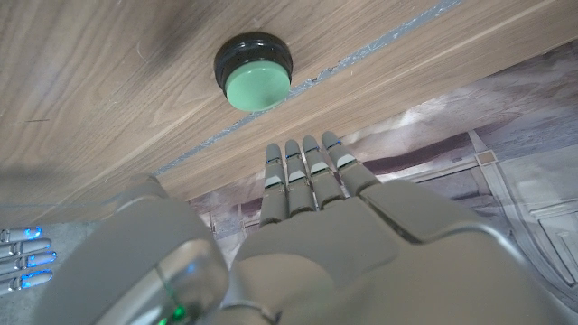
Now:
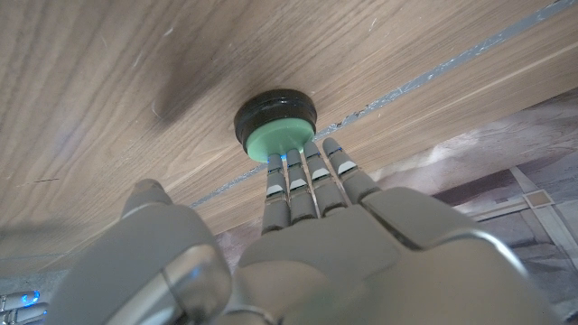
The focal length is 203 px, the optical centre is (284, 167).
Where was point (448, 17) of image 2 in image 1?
out of view
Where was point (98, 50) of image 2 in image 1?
out of view
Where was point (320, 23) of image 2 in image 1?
out of view
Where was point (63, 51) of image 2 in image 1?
out of view
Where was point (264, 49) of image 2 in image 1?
out of view
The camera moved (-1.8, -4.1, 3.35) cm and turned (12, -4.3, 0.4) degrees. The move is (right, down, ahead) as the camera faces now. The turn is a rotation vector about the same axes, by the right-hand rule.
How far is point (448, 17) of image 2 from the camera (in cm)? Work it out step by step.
In image 1: out of view, so can't triangulate
Estimated depth ≈ 12.4 cm
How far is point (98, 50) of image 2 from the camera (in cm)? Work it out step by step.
In image 1: out of view, so can't triangulate
Estimated depth ≈ 9.8 cm
